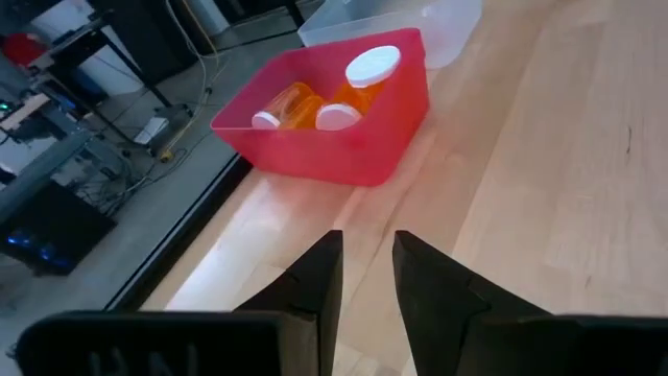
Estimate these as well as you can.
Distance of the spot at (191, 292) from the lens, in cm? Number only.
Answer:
27.3
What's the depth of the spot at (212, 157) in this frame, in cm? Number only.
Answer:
254.4
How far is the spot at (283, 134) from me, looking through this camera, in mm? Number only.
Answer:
252
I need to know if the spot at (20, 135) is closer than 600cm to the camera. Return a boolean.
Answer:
True
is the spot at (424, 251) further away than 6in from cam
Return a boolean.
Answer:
False
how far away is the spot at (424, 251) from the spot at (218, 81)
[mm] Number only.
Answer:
3827
